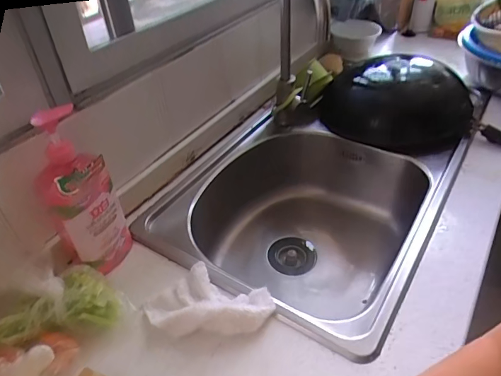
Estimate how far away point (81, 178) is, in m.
0.554
